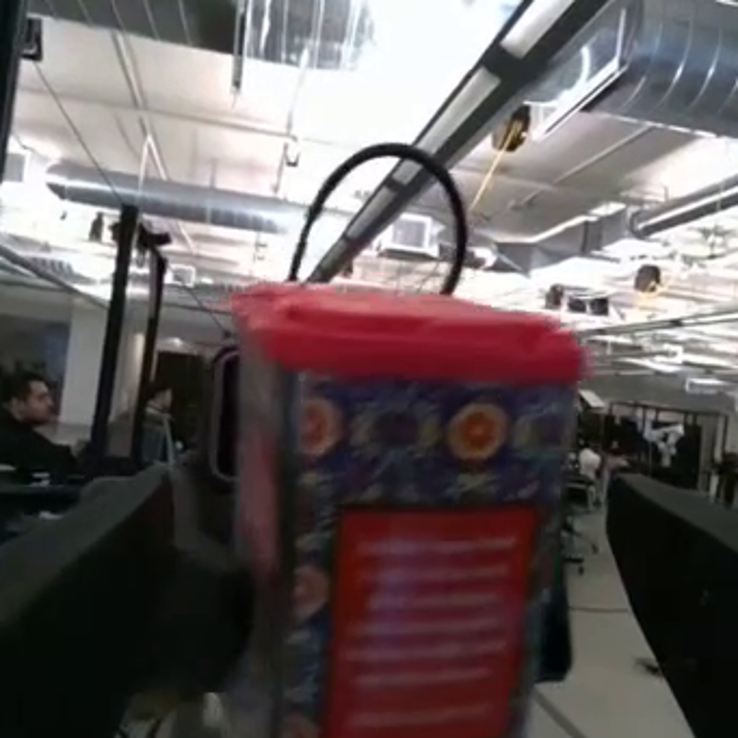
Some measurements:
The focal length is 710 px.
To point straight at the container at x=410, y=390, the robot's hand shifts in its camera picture up.
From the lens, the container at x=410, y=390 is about 95 mm away.
